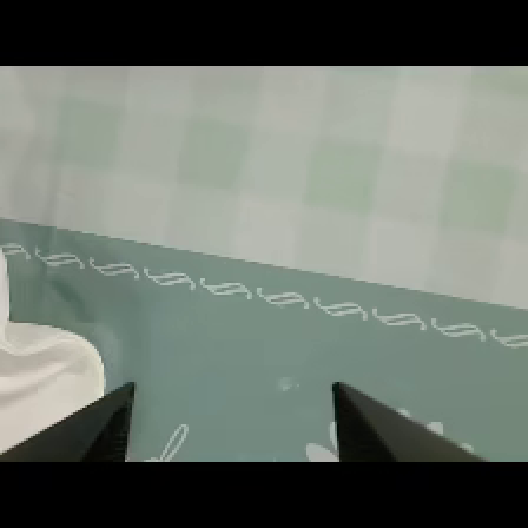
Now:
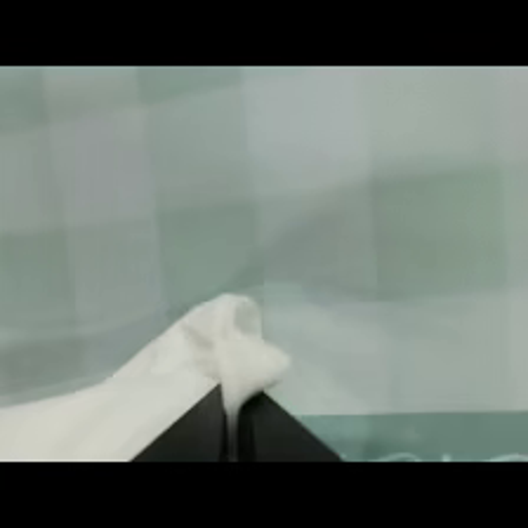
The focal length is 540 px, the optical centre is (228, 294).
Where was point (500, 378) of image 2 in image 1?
[346, 255]
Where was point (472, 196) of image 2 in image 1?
[357, 158]
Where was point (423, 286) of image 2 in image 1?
[321, 198]
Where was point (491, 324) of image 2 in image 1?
[349, 226]
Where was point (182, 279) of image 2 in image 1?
[187, 160]
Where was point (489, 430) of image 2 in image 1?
[333, 282]
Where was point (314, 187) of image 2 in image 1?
[279, 129]
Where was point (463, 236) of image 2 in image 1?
[347, 177]
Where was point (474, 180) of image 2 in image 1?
[360, 150]
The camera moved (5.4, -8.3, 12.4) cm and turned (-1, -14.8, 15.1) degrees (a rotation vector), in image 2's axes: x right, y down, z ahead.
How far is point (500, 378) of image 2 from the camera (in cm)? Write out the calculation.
Same point in image 1: (346, 255)
Lens distortion: small
Without the rotation = (346, 255) rotated by (1, 14.8, -15.1) degrees = (486, 190)
Disparity in y = 190 − 378 = -188 px
Pixels from centre = 190 − 294 = -104 px
Depth = (focal length × move down − pixels from centre × move ahead) ÷ disparity = (540 × (-8.3) − (-104) × 12.4) ÷ (-188) = (-4482 − (-1289.6)) ÷ (-188) = -3192.4 ÷ (-188) = 17.0 cm
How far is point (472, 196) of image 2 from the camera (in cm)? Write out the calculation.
Same point in image 1: (357, 158)
Lens distortion: small
Without the rotation = (357, 158) rotated by (1, 14.8, -15.1) degrees = (470, 83)
Disparity in y = 83 − 196 = -113 px
Pixels from centre = 83 − 294 = -211 px
Depth = (focal length × move down − pixels from centre × move ahead) ÷ disparity = (540 × (-8.3) − (-211) × 12.4) ÷ (-113) = (-4482 − (-2616.4)) ÷ (-113) = -1865.6 ÷ (-113) = 16.5 cm
